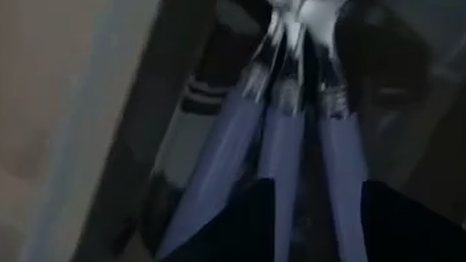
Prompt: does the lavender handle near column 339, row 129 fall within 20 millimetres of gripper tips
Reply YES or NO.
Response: NO

